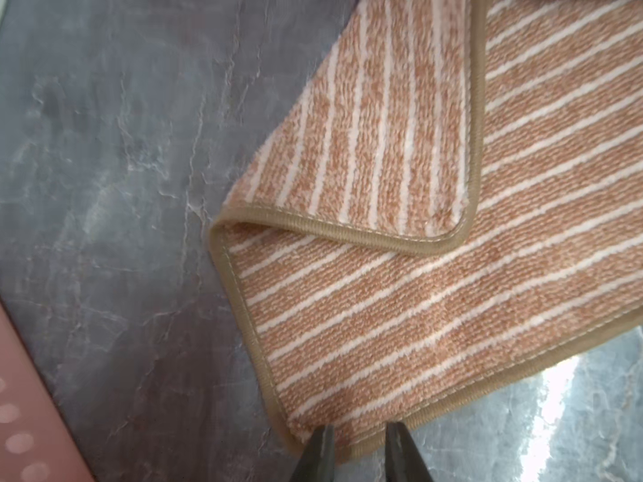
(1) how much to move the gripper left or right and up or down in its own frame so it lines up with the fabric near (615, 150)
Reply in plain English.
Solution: The sideways and vertical offset from the gripper's axis to the fabric near (615, 150) is 112 mm to the right and 71 mm up.
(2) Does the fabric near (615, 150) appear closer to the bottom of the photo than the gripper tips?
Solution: No.
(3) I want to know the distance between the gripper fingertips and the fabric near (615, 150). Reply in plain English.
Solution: The straight-line distance between the gripper tips and the fabric near (615, 150) is 153 mm.
